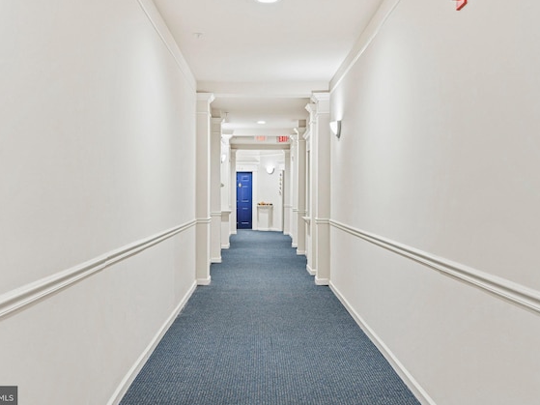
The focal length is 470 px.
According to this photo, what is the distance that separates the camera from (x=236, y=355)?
344 cm

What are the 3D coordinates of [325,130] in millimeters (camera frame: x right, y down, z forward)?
(704, -927, 6069)

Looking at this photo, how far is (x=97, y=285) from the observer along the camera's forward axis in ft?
7.26

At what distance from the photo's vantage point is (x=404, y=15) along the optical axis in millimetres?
2989

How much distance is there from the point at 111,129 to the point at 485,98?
1.75 metres

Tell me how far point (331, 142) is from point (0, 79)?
15.7 ft

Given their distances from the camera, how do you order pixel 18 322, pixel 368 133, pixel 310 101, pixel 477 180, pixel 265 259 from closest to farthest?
pixel 18 322 → pixel 477 180 → pixel 368 133 → pixel 310 101 → pixel 265 259

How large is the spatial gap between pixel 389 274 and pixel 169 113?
223cm

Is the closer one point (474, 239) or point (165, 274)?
point (474, 239)

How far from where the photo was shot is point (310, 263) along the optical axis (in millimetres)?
7126

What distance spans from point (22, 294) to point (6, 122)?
1.75ft

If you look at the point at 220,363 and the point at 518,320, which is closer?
the point at 518,320

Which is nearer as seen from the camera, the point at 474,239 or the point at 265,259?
the point at 474,239

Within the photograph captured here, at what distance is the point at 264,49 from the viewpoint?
15.3ft

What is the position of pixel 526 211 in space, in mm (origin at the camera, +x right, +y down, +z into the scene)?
(867, 29, 1617)

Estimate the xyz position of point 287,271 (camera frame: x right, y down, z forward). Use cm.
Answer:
(27, 106, 733)

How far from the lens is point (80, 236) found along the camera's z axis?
1989 mm

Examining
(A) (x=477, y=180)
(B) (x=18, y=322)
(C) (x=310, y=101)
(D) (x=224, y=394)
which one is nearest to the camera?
(B) (x=18, y=322)

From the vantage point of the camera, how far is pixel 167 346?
3.61 meters

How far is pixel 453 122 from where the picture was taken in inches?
86.9

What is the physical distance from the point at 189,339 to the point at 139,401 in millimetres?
1180

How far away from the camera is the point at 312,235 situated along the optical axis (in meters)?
6.69

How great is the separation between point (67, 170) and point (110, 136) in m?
0.61
